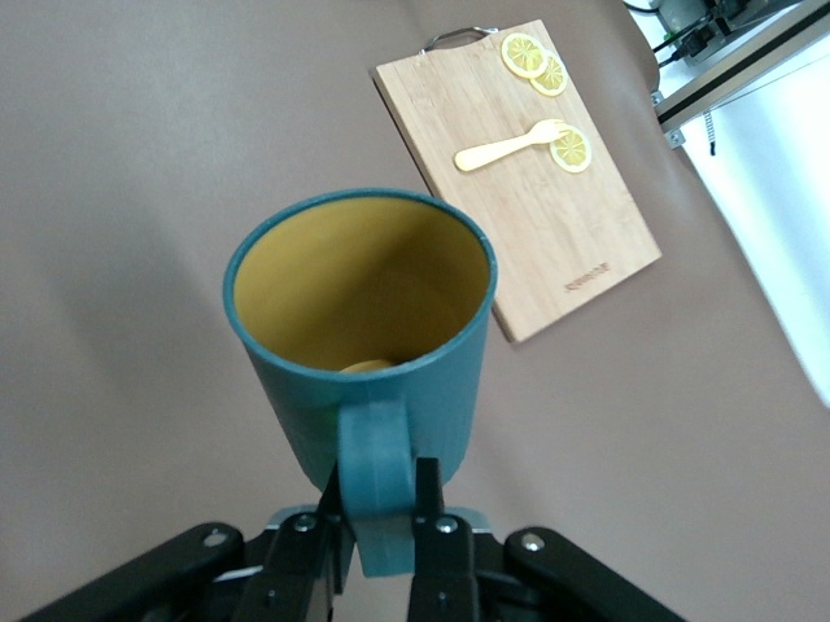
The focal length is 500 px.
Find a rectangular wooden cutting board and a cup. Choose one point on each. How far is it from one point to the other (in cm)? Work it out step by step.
Rectangular wooden cutting board: pixel (568, 233), depth ≈ 57.6 cm
Cup: pixel (358, 292), depth ≈ 20.6 cm
Difference in the image plane ≈ 21.4 cm
Depth difference = 57.6 - 20.6 = 37.0 cm
Distance = √(difference in the image plane² + depth difference²) = √(21.4² + 37.0²) = 42.7 cm
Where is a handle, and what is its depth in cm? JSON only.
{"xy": [471, 158], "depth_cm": 54.1}
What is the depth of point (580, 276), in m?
0.57
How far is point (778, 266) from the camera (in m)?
0.72
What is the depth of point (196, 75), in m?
0.48
